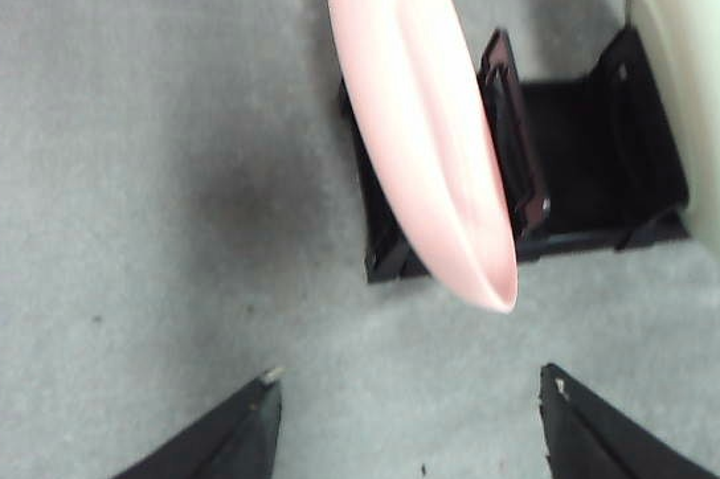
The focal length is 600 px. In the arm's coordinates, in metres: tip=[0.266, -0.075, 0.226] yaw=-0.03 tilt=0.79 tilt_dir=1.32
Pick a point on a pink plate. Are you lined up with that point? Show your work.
Pink plate: pixel (409, 98)
Going straight down, the gripper lands at: (330, 458)
Error right in the image ≈ 0.002 m
Error up in the image ≈ 0.086 m
Image right, in the arm's axes = (cos(yaw), sin(yaw)) = (cos(-0.03), sin(-0.03)) = (1.000, -0.030)
Image up, in the arm's axes = (-sin(yaw), cos(yaw)) = (0.030, 1.000)
Move = error right * image right + error up * image up = 0.002 * (1.000, -0.030) + 0.086 * (0.030, 1.000) = (0.005, 0.086) m
Goal = tip + move = (0.266, -0.075) + (0.005, 0.086) = (0.271, 0.011) m
Length of the move = sqrt(0.005^2 + 0.086^2) = 0.086 m
Lined up (within 0.02 m)? 0.086 >= 0.02, so no
